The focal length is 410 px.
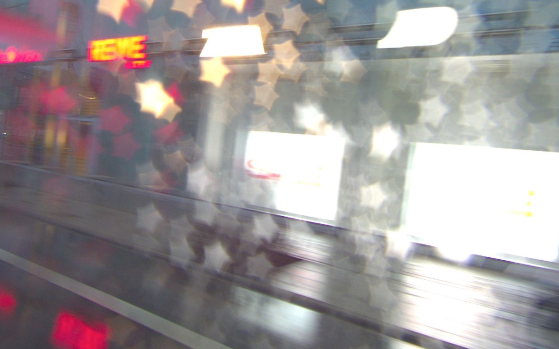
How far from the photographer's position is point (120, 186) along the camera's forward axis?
46.1 feet

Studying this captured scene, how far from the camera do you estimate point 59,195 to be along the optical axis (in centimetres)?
1146

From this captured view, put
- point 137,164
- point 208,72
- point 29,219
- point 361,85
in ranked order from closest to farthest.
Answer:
point 361,85 → point 29,219 → point 208,72 → point 137,164

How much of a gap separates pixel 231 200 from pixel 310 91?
6.36m

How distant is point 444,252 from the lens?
28.5 feet

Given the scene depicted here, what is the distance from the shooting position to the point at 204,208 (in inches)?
467

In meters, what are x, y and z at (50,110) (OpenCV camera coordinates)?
(-9.49, -2.56, 16.67)

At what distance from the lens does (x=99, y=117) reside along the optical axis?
1487 cm

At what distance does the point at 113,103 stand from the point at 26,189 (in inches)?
178

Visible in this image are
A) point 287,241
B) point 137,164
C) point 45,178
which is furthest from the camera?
point 45,178

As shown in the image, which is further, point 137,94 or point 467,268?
point 137,94

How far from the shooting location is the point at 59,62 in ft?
54.3

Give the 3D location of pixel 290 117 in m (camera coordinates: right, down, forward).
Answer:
(0.27, -1.43, 10.68)

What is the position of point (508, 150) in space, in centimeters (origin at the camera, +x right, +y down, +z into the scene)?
(448, -45, 818)

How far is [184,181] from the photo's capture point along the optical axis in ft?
60.3

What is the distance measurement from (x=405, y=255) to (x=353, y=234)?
1387 millimetres

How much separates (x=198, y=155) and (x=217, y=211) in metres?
1.80

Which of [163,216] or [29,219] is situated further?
[163,216]

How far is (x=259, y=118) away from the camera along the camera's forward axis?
6.80 meters

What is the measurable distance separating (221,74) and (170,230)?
582cm

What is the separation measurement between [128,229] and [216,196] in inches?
217

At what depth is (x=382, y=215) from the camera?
13.3m

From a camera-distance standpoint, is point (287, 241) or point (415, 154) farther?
point (415, 154)
